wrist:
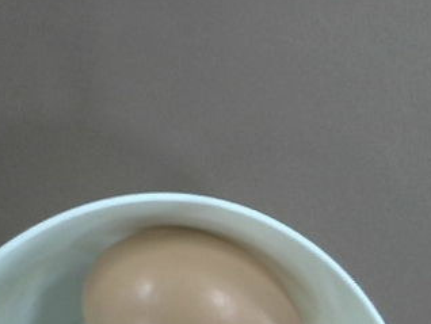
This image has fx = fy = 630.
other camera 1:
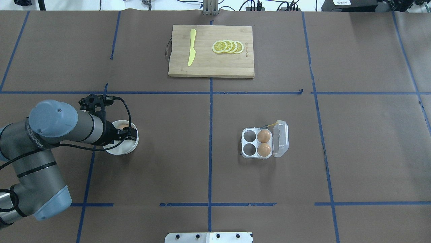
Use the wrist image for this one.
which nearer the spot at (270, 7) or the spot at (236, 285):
the spot at (236, 285)
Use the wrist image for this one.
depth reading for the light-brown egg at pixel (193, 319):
152 millimetres
